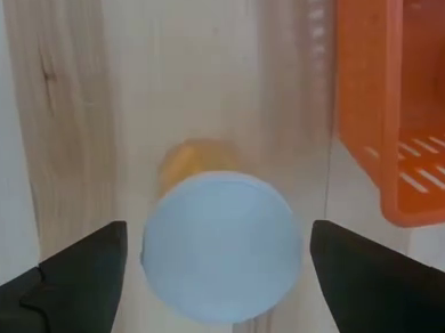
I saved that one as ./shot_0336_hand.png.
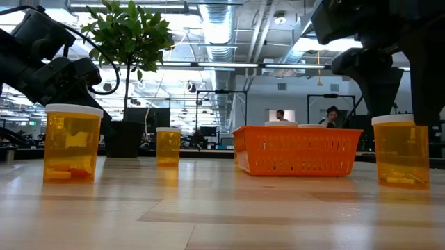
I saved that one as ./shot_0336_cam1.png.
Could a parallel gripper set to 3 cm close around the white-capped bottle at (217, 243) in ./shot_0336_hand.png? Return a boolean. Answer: false
